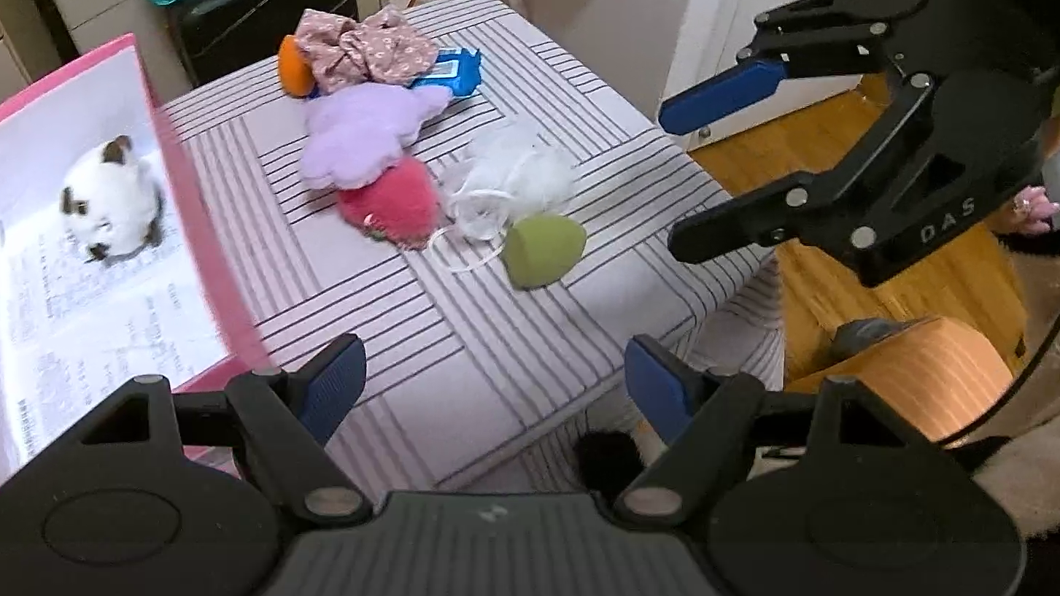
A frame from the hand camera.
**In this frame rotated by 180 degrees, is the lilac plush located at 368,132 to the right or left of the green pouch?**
right

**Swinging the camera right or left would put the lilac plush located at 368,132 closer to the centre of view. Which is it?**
left

